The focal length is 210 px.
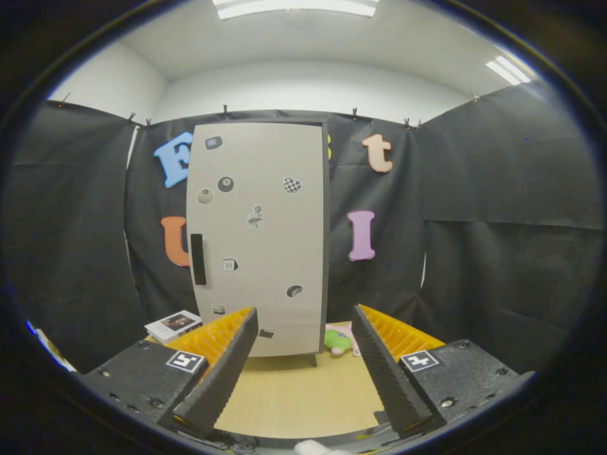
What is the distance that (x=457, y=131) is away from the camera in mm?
771

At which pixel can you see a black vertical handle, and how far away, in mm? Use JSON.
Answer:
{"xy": [198, 259], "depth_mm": 435}

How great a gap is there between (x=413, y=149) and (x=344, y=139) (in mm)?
475

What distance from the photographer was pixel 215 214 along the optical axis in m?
0.45

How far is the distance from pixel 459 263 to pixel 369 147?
90.5 cm

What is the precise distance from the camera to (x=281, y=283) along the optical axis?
48.9cm

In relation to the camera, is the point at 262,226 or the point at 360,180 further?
the point at 360,180

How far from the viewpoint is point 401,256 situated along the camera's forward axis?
1.14m

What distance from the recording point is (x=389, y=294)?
3.778 feet

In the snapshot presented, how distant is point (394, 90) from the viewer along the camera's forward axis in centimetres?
115.3

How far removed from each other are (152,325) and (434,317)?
1512mm

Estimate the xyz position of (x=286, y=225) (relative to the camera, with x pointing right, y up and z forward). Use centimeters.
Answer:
(-3.9, 0.6, 48.8)

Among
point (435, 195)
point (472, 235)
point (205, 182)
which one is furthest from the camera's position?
point (435, 195)

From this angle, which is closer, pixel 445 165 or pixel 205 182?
pixel 205 182

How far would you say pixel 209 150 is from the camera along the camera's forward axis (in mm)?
436

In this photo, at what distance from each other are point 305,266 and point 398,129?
4.009 feet

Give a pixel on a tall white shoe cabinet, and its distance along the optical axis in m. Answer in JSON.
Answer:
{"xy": [260, 237], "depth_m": 0.474}

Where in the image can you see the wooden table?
(294, 392)

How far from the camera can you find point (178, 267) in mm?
968

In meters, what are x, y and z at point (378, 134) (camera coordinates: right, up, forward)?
(0.461, 0.659, 1.101)
